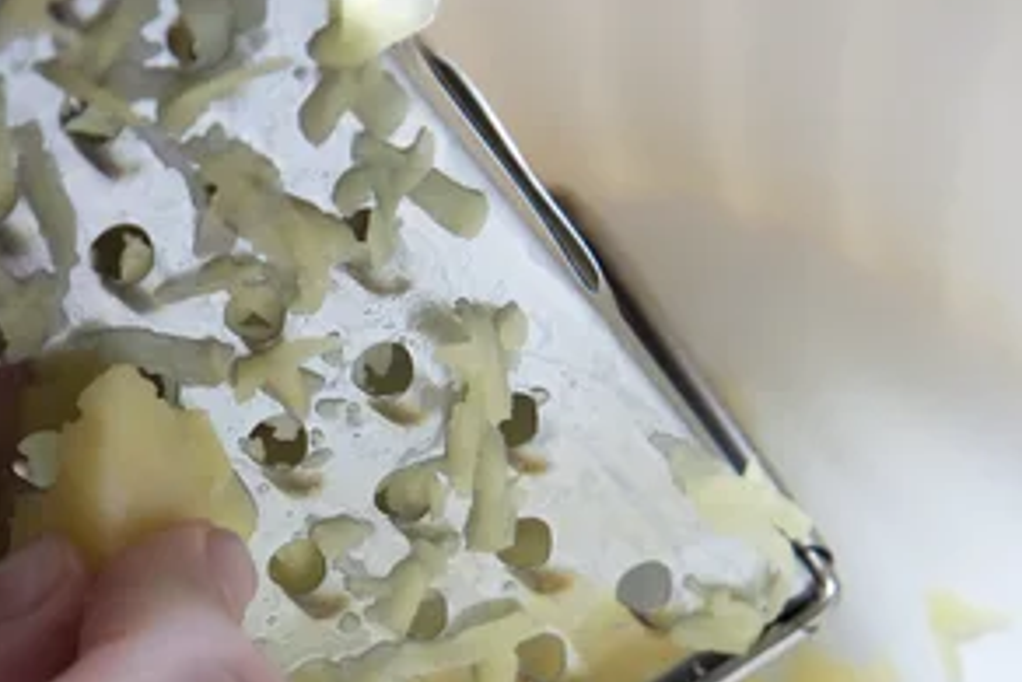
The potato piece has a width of 3 cm.
